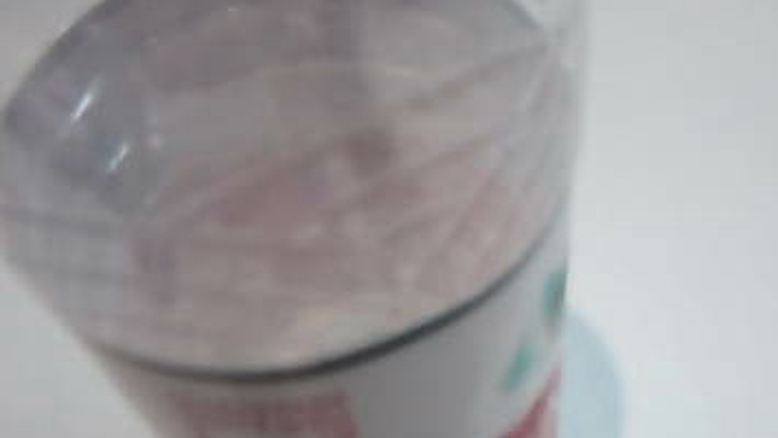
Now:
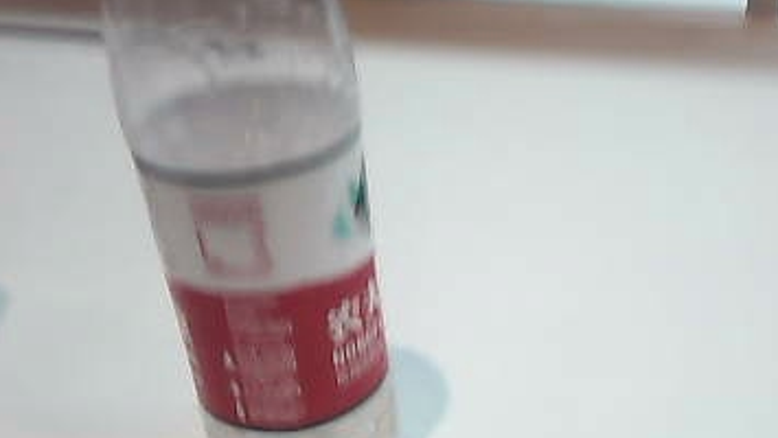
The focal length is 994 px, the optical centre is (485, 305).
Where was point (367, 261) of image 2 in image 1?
[552, 375]
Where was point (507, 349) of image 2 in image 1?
[709, 297]
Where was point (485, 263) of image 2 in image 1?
[656, 104]
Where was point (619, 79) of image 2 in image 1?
out of view
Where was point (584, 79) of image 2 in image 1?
out of view
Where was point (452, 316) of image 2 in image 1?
[613, 220]
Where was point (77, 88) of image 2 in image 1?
out of view
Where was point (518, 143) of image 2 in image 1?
out of view
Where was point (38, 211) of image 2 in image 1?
out of view
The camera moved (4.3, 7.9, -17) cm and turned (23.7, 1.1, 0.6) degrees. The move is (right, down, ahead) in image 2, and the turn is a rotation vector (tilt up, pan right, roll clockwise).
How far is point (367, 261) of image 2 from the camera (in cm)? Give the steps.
In image 1: (552, 375)
Lens distortion: small
Corrected for the turn = (552, 375) rotated by (-23.7, -1.1, -0.6) degrees = (543, 826)
Shift in y = 826 - 261 = 565 px
Pixels from centre = 826 - 305 = 521 px
Depth = (focal length · move down - pixels from centre · move ahead) / shift = (994 · 7.9 - 521 · (-17)) / 565 = (7852.6 - (-8857)) / 565 = 16709.6 / 565 = 29.6 cm
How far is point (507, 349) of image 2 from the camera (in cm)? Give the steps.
In image 1: (709, 297)
Lens distortion: small
Corrected for the turn = (709, 297) rotated by (-23.7, -1.1, -0.6) degrees = (710, 728)
Shift in y = 728 - 349 = 379 px
Pixels from centre = 728 - 305 = 423 px
Depth = (focal length · move down - pixels from centre · move ahead) / shift = (994 · 7.9 - 423 · (-17)) / 379 = (7852.6 - (-7191)) / 379 = 15043.6 / 379 = 39.7 cm
